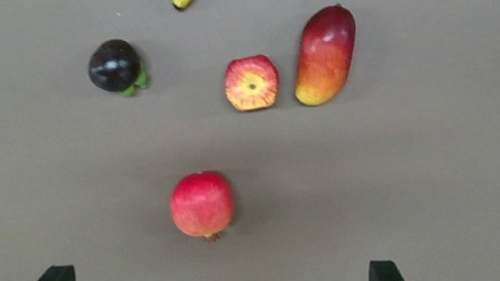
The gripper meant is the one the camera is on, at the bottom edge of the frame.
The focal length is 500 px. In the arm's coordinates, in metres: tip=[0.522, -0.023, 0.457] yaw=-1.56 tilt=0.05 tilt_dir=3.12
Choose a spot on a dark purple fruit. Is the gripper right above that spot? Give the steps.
Dark purple fruit: pixel (115, 65)
Going straight down, the gripper lands at: (249, 92)
Gap right in the picture ≈ -0.152 m
Gap up in the picture ≈ 0.034 m
Picture right, in the arm's axes = (cos(yaw), sin(yaw)) = (cos(-1.56), sin(-1.56)) = (0.011, -1.000)
Picture up, in the arm's axes = (-sin(yaw), cos(yaw)) = (1.000, 0.011)
Move = gap right × picture right + gap up × picture up = -0.152 × (0.011, -1.000) + 0.034 × (1.000, 0.011) = (0.032, 0.152) m
New position = tip + move = (0.522, -0.023) + (0.032, 0.152) = (0.554, 0.129) m
Length of the move = √(0.032² + 0.152²) = 0.155 m
Lined up (within 0.02 m)? 0.155 ≥ 0.02, so no
